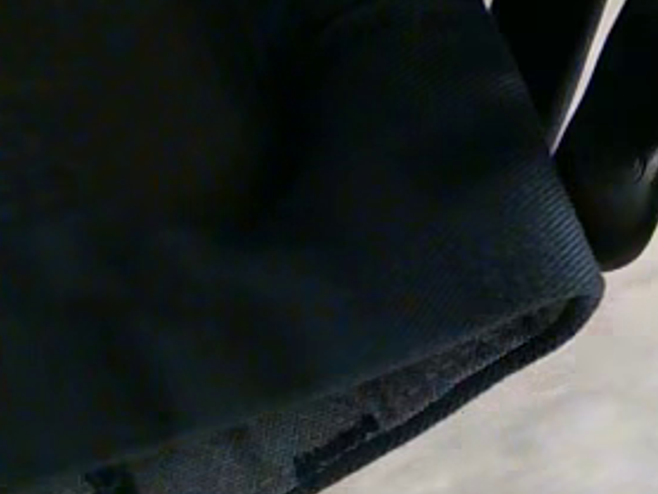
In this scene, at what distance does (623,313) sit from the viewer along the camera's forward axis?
0.620 m

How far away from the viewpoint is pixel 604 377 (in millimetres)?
600

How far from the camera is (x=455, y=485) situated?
554mm

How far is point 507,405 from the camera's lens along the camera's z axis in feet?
1.900

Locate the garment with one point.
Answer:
(60, 157)

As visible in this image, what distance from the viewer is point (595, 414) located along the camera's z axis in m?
0.589
